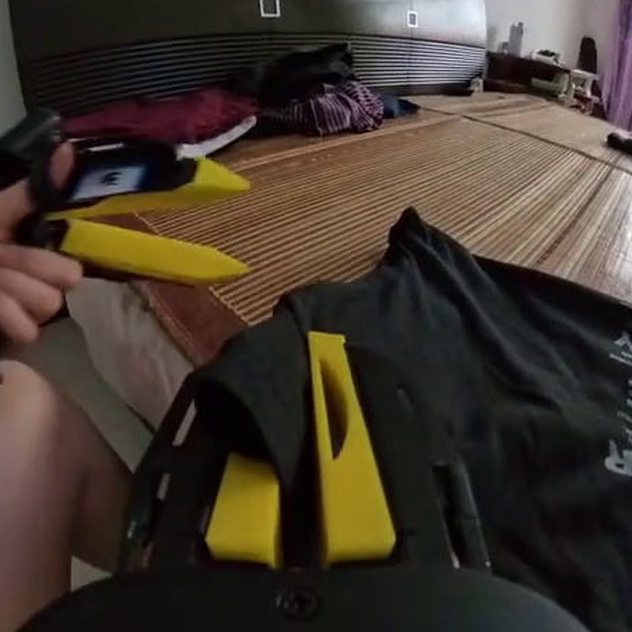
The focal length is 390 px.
Q: So how far away from us is point (x=442, y=179) in this picture? Answer in a sentence.
A: The photo places point (x=442, y=179) at a depth of 757mm.
Q: Point (x=278, y=31) and point (x=585, y=125): which is further from the camera? Answer in a sentence.
A: Between point (x=278, y=31) and point (x=585, y=125), the one lying at greater depth is point (x=585, y=125).
Q: Between point (x=518, y=72) and point (x=218, y=31), what's closest to the camera? Answer in a sentence.
A: Weighing point (x=518, y=72) against point (x=218, y=31) for camera distance, the nearer is point (x=218, y=31).
Q: What is the distance between the camera and point (x=614, y=364)? Answer in a sentence.
A: The camera depth at point (x=614, y=364) is 336mm.
